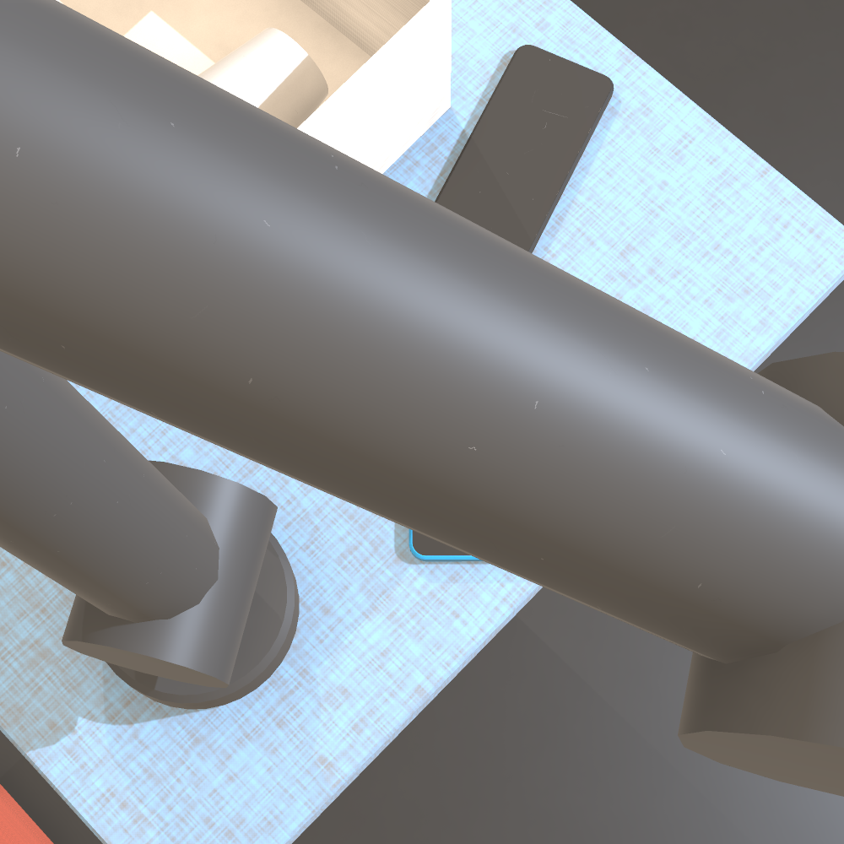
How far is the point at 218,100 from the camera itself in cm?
29.2

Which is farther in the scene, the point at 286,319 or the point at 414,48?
the point at 414,48

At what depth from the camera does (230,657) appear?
2.465 feet

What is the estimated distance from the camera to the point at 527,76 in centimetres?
95.8

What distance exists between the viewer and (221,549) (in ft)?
2.432

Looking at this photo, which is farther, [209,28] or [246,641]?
[209,28]

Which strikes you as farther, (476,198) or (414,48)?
(476,198)

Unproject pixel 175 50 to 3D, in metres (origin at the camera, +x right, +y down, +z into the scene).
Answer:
(-0.161, -0.243, 0.973)

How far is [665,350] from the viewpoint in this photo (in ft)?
1.073

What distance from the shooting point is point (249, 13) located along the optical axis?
0.981 m

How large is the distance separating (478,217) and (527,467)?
635mm

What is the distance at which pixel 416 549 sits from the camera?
2.832ft

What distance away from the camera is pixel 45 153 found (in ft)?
0.871

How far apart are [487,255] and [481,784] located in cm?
151.7

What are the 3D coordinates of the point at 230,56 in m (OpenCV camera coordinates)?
(-0.115, -0.220, 0.898)

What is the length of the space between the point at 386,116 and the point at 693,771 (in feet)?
3.624

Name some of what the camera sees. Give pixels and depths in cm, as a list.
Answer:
- phone (527, 145): 94.2 cm

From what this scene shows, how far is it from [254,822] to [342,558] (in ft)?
0.513
